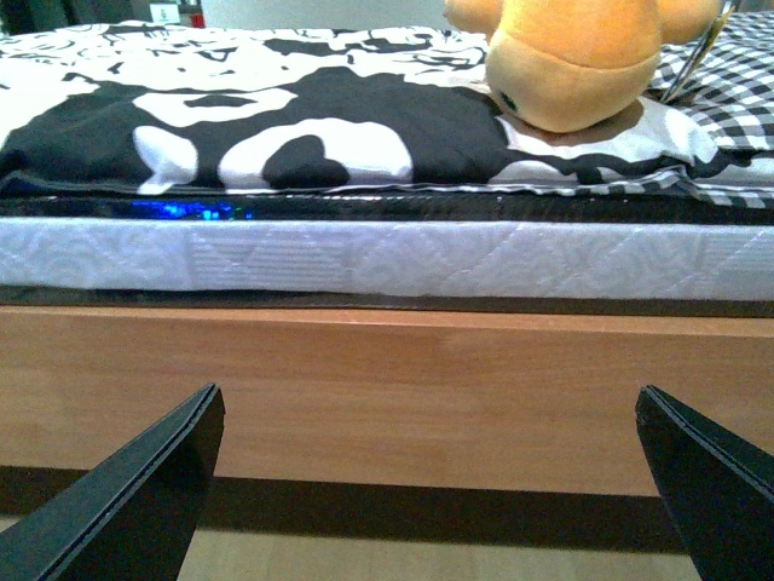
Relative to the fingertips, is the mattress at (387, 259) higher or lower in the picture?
The mattress at (387, 259) is higher in the picture.

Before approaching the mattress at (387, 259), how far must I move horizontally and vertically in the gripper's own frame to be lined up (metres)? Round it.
The sideways and vertical offset from the gripper's axis to the mattress at (387, 259) is 0.01m to the left and 0.07m down.

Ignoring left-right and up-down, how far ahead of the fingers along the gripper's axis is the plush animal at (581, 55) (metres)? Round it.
Around 0.24m to go.

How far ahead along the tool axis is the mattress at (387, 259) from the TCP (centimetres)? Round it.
Around 21cm to go.

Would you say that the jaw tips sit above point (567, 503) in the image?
Yes.

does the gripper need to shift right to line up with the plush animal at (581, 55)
yes

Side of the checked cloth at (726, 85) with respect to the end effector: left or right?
Going by the photo, right.

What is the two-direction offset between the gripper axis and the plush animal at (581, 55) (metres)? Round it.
To center the plush animal at (581, 55) on the tool axis, the gripper moves 0.11m to the right and 0.05m up.

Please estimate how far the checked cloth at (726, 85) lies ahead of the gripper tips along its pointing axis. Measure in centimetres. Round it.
Roughly 31cm ahead of the tips.

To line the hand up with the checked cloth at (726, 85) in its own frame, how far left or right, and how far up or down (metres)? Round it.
Move the gripper 0.24m to the right and 0.03m up.

